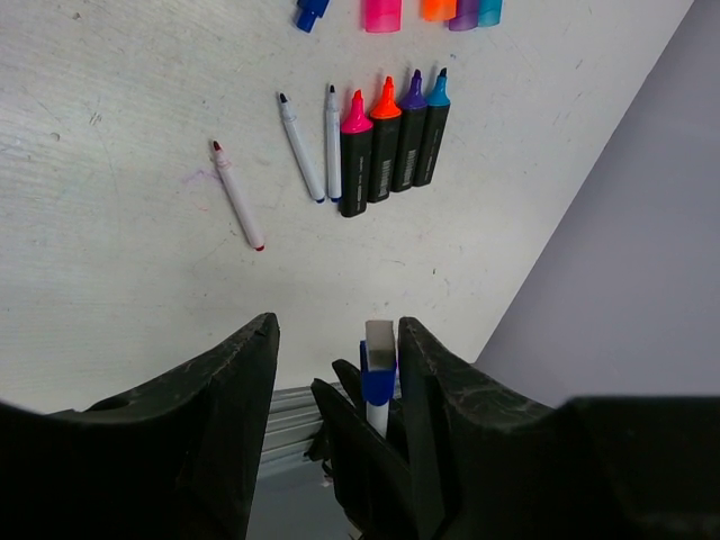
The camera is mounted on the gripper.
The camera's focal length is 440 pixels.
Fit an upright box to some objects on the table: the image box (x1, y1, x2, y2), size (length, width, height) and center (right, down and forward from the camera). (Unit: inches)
pink highlighter cap: [340, 90, 374, 134], [1.1, 0.7, 0.6], [-0.1, -4.4, 12.4] in
black orange highlighter: [340, 90, 374, 218], [3.6, 0.8, 0.6], [-0.2, -3.3, 13.2] in
orange highlighter cap: [370, 76, 402, 119], [1.1, 0.7, 0.6], [0.8, -5.0, 12.9] in
purple highlighter cap: [398, 70, 426, 110], [1.1, 0.6, 0.6], [1.6, -5.4, 13.4] in

